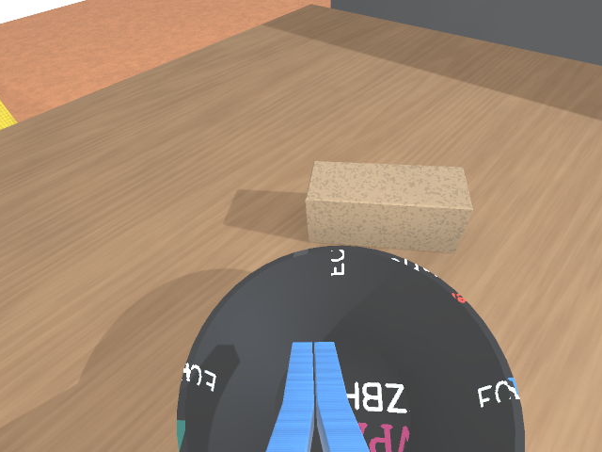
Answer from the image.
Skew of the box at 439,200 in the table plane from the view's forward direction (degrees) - 76°
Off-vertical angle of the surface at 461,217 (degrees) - 0°
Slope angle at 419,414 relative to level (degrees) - 56°
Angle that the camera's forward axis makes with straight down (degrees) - 42°
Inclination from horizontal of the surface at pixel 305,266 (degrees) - 62°
